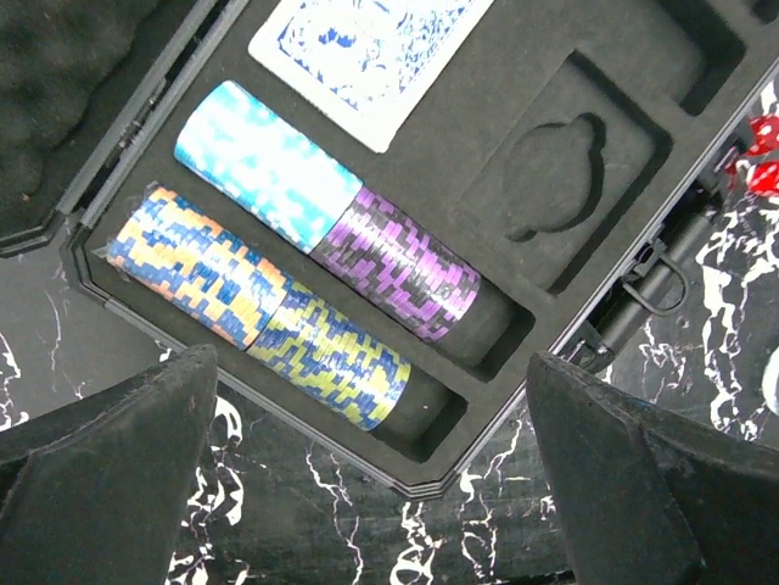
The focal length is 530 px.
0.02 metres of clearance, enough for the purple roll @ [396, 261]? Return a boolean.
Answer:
false
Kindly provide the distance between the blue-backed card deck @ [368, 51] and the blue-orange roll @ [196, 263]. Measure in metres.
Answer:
0.109
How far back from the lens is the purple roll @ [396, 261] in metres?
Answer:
0.218
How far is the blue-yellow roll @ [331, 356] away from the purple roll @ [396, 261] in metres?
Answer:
0.049
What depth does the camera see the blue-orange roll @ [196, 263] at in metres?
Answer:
0.209
